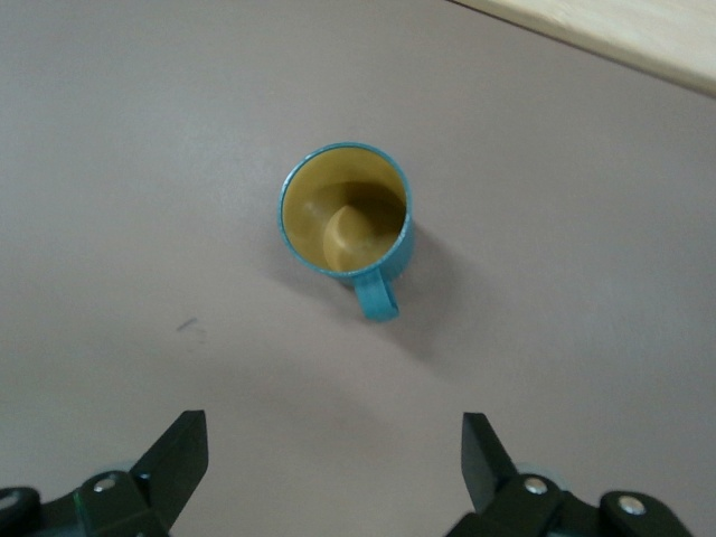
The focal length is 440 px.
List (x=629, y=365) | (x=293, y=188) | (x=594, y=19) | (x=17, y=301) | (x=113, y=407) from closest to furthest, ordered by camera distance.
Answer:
1. (x=293, y=188)
2. (x=629, y=365)
3. (x=594, y=19)
4. (x=113, y=407)
5. (x=17, y=301)

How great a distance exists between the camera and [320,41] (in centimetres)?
39.3

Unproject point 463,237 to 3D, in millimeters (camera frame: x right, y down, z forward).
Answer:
(80, -28, 341)

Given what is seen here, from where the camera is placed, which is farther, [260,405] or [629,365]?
[260,405]

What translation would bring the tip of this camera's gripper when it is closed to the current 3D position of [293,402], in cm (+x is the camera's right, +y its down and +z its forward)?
(-4.3, 3.9, 17.7)

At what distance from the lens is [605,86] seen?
1.122 ft

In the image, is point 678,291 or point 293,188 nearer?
point 293,188

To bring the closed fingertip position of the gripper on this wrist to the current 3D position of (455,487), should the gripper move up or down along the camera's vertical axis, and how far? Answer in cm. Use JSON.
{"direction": "down", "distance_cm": 9.2}

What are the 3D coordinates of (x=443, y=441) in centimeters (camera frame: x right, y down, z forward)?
(6.0, 12.4, 31.8)

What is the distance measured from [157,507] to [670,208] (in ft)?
1.204

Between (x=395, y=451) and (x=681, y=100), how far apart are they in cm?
34.6

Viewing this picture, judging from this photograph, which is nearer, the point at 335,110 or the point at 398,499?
the point at 398,499

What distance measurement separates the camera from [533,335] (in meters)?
0.320

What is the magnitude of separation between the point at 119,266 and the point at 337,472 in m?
0.261

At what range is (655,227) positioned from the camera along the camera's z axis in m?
0.319

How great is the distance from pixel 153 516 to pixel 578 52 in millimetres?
413

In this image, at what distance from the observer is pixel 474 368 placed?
0.323 meters

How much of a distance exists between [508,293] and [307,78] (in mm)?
256

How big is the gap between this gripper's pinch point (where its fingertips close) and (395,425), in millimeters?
174

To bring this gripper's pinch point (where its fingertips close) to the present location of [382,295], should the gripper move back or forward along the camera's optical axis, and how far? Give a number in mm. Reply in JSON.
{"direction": "forward", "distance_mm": 96}

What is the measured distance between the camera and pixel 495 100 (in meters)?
0.356

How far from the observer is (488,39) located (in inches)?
14.40

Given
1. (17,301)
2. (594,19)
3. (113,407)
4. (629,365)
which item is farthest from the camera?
(17,301)

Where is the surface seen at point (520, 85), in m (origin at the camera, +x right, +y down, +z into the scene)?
(0.131, -0.154, 0.354)

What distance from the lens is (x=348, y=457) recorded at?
32.8cm

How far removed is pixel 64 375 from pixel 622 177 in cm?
49.2

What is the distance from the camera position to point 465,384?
0.322 m
